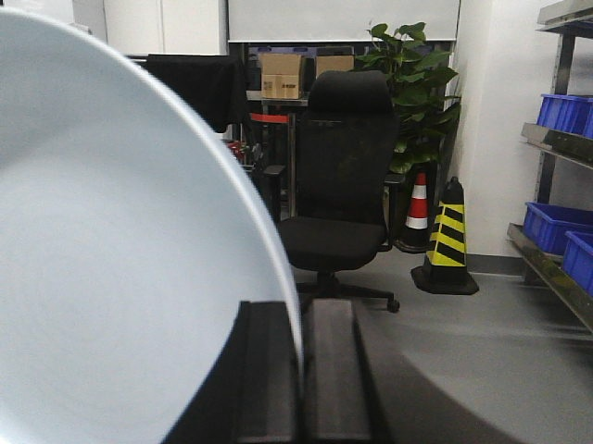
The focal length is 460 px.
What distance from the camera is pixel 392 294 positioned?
2257mm

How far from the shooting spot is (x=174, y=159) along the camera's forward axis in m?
0.135

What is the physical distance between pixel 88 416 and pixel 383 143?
2.014m

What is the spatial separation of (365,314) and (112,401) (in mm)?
98

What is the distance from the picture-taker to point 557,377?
1.776 metres

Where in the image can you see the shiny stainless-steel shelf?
(544, 265)

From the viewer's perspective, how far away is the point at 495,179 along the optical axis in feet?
8.183

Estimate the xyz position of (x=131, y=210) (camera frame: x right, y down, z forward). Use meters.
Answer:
(-0.053, 0.001, 0.147)

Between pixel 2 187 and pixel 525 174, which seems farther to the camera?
pixel 525 174

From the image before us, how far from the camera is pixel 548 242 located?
2070 millimetres

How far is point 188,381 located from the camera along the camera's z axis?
0.146 meters

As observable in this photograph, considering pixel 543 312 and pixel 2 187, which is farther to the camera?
pixel 543 312

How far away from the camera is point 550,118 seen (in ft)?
6.799

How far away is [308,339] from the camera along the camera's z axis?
96 millimetres

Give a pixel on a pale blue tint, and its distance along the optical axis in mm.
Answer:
(111, 260), 149 mm

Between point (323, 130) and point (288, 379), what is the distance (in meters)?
2.116

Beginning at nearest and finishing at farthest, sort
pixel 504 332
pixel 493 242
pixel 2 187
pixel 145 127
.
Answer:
pixel 145 127, pixel 2 187, pixel 504 332, pixel 493 242

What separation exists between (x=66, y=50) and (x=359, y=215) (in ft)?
6.784

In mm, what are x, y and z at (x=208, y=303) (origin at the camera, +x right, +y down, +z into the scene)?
(-27, 30, 142)
